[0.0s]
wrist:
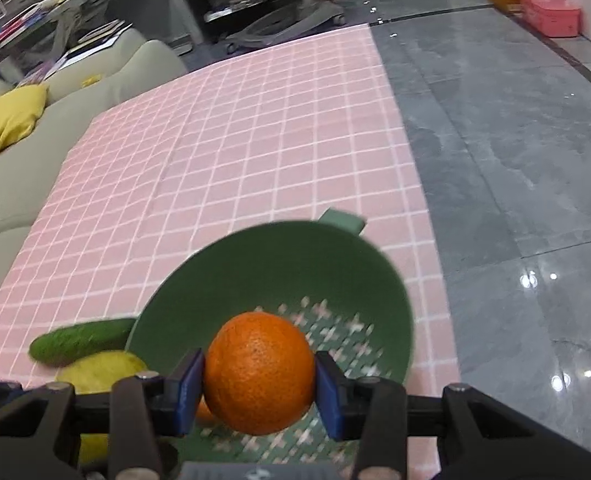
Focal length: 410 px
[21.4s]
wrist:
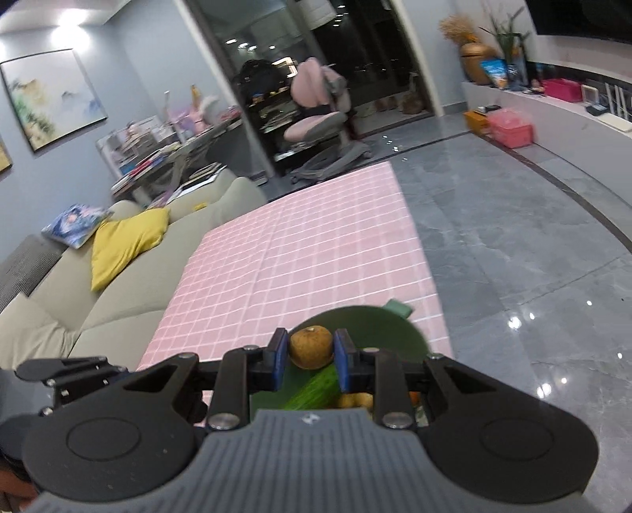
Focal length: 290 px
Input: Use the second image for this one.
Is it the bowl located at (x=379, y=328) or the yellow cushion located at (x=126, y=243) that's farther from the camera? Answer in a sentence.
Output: My answer is the yellow cushion.
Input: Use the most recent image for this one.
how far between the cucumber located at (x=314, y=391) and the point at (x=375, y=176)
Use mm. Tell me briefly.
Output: Close to 663mm.
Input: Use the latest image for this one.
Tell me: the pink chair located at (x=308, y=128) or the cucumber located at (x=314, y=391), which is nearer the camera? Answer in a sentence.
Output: The cucumber is in front.
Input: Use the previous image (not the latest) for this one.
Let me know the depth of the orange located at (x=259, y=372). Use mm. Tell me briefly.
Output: Looks like 116mm.
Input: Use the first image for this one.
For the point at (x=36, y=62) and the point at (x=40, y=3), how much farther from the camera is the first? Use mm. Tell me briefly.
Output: 293mm farther.
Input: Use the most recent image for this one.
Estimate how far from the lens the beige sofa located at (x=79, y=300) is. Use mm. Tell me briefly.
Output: Maybe 1031mm.
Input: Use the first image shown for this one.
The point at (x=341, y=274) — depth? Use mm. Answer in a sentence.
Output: It's roughly 308mm from the lens.
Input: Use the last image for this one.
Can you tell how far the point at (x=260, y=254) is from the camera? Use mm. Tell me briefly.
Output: 708mm from the camera.
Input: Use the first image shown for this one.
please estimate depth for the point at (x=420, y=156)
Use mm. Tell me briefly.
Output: 1078mm or so.
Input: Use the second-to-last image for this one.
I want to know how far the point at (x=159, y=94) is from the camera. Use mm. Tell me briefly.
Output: Around 844mm.
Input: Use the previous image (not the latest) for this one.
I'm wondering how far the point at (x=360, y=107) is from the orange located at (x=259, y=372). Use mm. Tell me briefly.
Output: Close to 495mm.
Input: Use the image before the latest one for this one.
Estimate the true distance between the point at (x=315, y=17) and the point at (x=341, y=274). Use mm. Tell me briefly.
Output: Roughly 1984mm in a straight line.
